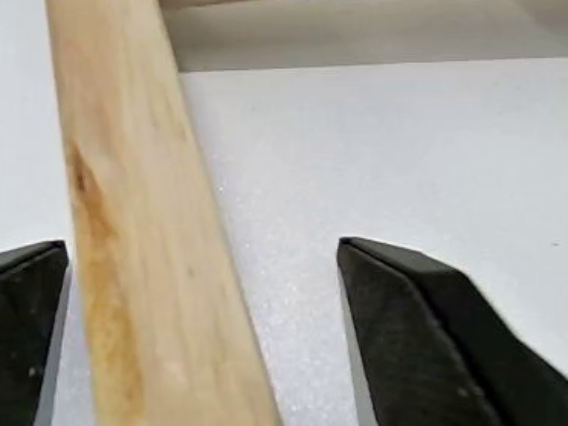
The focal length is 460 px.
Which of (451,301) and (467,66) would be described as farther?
(467,66)

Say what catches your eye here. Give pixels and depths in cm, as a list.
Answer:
- leg [136,208]: 8.0 cm

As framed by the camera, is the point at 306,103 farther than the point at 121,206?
Yes

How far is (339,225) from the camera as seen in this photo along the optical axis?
113 mm

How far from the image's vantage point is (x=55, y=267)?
0.09 m

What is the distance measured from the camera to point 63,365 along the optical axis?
0.09 meters

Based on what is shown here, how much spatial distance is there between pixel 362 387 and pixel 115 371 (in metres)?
0.05

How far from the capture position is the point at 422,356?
0.07 m

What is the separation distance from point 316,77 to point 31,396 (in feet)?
0.37

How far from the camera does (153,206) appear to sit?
0.08 m

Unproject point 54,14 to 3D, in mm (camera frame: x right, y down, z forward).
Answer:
(-53, -46, 104)

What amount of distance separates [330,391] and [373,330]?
1.7 cm

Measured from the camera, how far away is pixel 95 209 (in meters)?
0.08

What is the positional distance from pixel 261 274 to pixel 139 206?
0.04 meters

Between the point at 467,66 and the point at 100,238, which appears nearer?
the point at 100,238

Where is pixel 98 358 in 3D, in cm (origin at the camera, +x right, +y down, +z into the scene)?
(-2.7, 2.1, 6.3)

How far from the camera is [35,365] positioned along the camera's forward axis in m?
0.08

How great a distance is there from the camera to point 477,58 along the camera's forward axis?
0.15 meters
